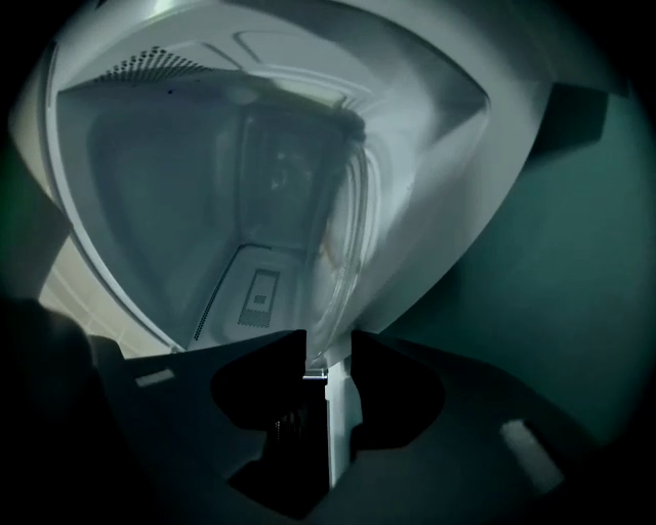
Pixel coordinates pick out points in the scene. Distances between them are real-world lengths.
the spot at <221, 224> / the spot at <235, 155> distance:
13.1 centimeters
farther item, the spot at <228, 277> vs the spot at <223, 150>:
the spot at <228, 277>
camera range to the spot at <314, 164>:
25.0 centimeters
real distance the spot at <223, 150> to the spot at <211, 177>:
5.0 centimeters
